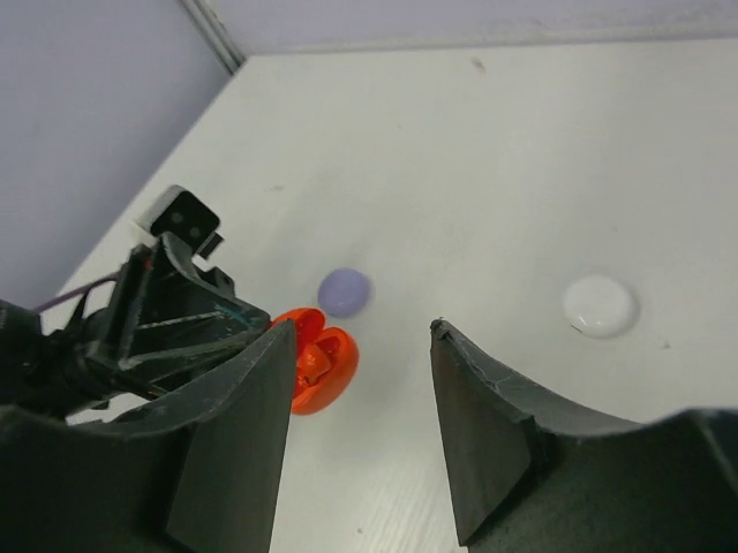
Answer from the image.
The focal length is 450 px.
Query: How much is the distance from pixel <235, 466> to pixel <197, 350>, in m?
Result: The distance is about 0.161 meters.
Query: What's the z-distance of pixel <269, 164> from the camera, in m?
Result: Close to 0.605 meters.
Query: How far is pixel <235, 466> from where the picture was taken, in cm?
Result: 7.9 centimeters.
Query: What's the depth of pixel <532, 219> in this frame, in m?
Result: Its depth is about 0.410 meters.
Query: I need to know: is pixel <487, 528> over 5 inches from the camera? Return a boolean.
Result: False
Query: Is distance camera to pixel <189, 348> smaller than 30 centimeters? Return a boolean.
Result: True
